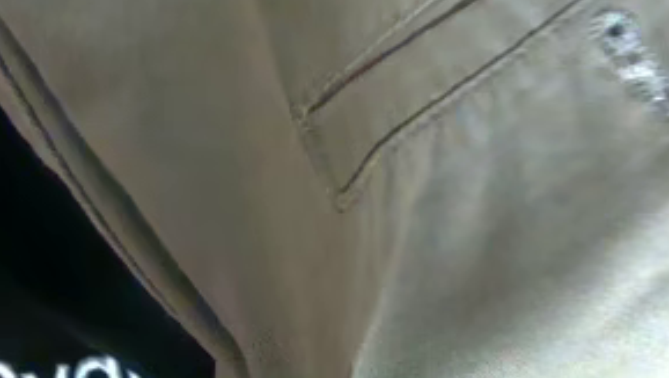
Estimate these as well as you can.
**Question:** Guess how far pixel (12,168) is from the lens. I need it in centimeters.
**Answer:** It's about 11.4 cm away.

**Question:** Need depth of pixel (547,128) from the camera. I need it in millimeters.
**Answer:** It's about 130 mm away.

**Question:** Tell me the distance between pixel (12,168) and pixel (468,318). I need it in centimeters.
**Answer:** About 7.6 cm, straight-line.

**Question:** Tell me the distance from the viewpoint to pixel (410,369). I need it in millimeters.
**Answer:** Close to 121 mm.

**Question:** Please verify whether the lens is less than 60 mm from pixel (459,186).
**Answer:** No

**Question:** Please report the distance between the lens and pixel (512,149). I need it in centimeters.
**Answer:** 12.8 cm, roughly.

